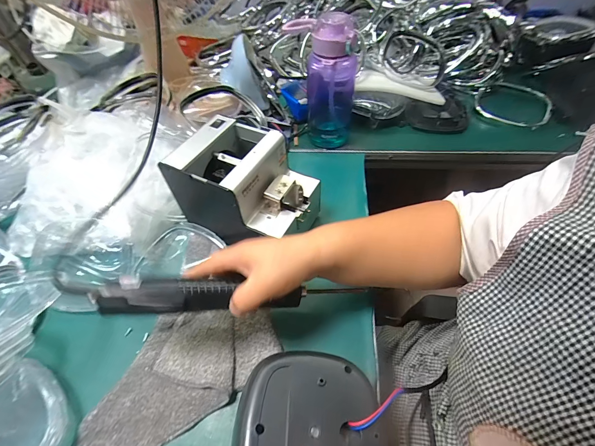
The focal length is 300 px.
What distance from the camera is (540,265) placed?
22.1 cm

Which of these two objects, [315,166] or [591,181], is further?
[315,166]

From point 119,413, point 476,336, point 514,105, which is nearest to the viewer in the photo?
point 476,336

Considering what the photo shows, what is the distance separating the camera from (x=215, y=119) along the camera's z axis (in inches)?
16.97

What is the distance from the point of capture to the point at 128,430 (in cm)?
32.2

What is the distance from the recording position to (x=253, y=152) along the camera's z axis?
387 mm

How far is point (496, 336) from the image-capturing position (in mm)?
248

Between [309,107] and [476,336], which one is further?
[309,107]

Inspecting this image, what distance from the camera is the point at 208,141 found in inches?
16.90

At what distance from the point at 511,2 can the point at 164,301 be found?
3.541ft

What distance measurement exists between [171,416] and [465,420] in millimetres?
297

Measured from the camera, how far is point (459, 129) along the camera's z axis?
62.5cm

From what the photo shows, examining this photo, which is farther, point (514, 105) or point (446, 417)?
point (514, 105)

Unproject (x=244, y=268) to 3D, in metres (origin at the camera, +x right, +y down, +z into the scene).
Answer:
(-0.053, 0.045, 0.296)

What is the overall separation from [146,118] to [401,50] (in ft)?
2.134

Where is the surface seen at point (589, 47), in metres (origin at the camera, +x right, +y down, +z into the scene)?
(0.675, -0.407, 0.688)

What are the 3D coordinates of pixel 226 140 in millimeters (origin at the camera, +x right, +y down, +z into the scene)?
(-106, -123, 443)

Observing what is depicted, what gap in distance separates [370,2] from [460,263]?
70.0 cm

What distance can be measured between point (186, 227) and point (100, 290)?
0.204m

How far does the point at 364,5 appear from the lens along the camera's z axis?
720 mm

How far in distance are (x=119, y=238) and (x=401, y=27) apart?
790mm

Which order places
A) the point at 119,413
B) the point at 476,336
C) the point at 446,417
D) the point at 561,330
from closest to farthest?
the point at 561,330 → the point at 476,336 → the point at 446,417 → the point at 119,413

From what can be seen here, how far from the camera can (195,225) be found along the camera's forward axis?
0.466 meters
